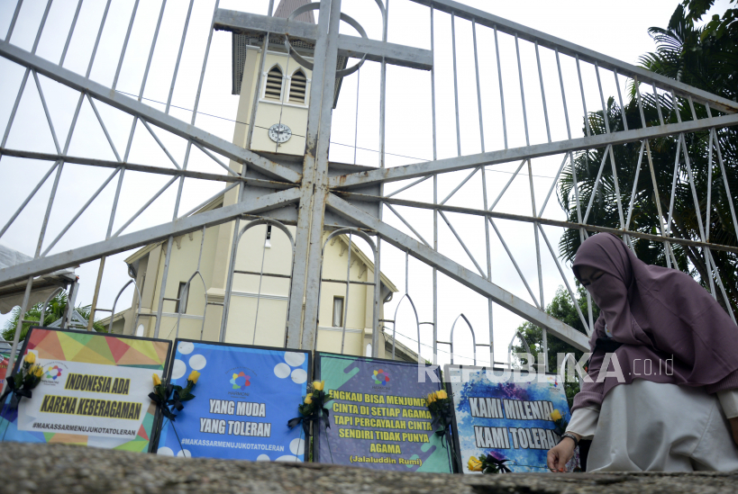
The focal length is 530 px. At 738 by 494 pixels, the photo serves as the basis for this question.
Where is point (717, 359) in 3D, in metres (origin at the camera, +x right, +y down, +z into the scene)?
(1.78, 0.58, 2.70)

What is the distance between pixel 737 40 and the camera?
8211 millimetres

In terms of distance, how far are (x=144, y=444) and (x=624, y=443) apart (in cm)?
259

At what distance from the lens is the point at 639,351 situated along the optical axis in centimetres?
295

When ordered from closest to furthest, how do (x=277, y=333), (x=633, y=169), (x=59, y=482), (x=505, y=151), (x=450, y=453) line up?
(x=59, y=482) < (x=450, y=453) < (x=505, y=151) < (x=633, y=169) < (x=277, y=333)

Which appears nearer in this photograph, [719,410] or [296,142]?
[719,410]

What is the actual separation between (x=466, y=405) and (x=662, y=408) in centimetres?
126

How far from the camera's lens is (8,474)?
3.24ft

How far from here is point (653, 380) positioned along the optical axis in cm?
281

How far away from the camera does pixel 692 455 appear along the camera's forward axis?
2596 millimetres

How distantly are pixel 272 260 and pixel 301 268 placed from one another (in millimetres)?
14837

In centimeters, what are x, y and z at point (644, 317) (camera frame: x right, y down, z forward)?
(159, 41, 304)

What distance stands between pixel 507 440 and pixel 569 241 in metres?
9.38

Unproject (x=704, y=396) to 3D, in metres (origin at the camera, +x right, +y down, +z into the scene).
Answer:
(1.74, 0.78, 2.75)

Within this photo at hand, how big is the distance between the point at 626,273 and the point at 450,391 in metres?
1.38

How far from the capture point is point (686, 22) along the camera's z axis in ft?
35.7

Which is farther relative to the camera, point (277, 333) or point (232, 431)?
point (277, 333)

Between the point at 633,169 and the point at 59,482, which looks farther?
the point at 633,169

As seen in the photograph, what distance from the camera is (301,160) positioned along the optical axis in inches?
174

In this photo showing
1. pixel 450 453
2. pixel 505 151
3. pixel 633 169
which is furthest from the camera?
pixel 633 169

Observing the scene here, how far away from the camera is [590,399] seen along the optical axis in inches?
121

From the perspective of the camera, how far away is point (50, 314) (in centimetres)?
2373

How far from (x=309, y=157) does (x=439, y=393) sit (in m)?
2.15
